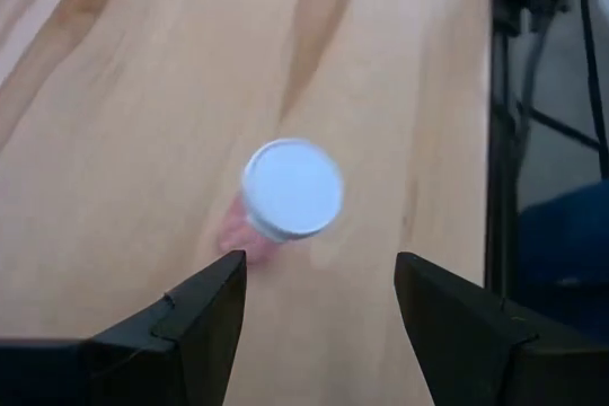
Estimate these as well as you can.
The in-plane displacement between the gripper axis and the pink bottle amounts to 1.5 centimetres left and 2.5 centimetres up.
